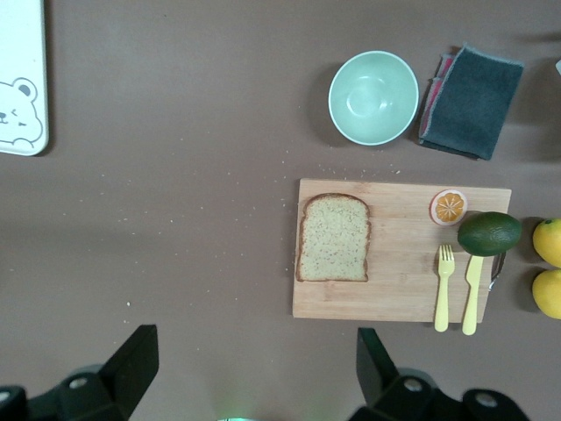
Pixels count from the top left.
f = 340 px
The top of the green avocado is 8 centimeters above the table.
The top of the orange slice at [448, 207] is 2 centimeters above the table.
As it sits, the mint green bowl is 5 centimeters tall.
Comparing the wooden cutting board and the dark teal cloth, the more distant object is the wooden cutting board.
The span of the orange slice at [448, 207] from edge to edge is 6 centimeters.
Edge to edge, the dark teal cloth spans 11 centimeters.
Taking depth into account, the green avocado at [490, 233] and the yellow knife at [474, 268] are 10 centimeters apart.
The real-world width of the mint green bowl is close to 12 centimeters.
